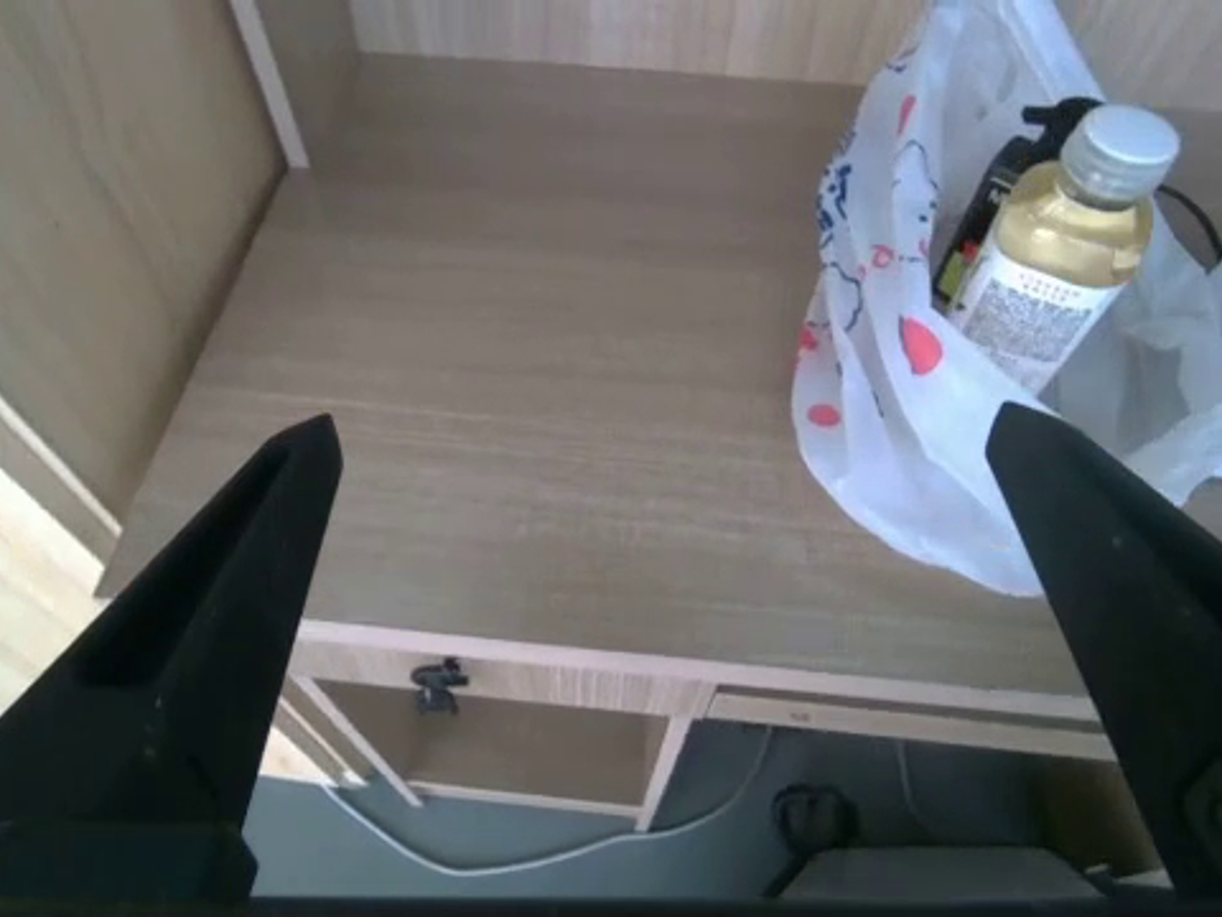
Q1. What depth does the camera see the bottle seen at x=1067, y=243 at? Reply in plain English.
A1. In camera coordinates, the bottle seen at x=1067, y=243 has a depth of 35.4 cm.

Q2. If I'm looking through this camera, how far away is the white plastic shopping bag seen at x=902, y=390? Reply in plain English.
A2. Measured from the camera, the white plastic shopping bag seen at x=902, y=390 is 39.4 cm away.

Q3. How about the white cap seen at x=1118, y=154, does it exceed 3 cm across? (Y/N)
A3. Y.

